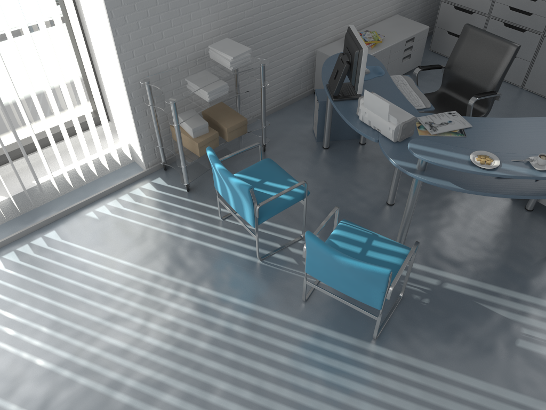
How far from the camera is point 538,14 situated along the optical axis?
4.45 meters

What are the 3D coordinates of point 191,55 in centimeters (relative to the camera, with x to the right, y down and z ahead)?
(-63, -115, 364)

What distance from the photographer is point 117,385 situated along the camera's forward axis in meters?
2.65

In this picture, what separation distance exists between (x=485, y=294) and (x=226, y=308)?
66.2 inches

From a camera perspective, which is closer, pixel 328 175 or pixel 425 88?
pixel 328 175

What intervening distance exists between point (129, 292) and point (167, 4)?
1984 millimetres

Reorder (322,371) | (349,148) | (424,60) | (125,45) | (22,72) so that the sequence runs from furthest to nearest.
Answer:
(424,60) → (349,148) → (125,45) → (22,72) → (322,371)

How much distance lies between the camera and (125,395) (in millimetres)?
2605

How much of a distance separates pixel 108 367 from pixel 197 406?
0.59 metres

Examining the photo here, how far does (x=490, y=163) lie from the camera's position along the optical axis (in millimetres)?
2600

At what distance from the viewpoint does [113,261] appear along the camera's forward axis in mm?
3283

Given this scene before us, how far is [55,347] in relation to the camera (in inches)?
111

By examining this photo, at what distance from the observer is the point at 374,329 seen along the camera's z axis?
114 inches

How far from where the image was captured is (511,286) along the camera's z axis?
3.12 metres

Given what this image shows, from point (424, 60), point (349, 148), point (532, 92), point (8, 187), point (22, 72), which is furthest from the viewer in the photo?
point (424, 60)

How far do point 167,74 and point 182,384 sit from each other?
2126mm

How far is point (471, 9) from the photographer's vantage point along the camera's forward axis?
194 inches

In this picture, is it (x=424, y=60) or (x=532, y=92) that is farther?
(x=424, y=60)

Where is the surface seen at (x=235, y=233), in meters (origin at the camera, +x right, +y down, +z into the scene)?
(-0.28, 0.21, 3.46)

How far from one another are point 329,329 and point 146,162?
204 centimetres

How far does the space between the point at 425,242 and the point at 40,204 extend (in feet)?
9.60

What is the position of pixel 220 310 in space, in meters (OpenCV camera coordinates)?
(-0.33, 0.67, 2.99)

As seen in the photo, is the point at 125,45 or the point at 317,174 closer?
the point at 125,45
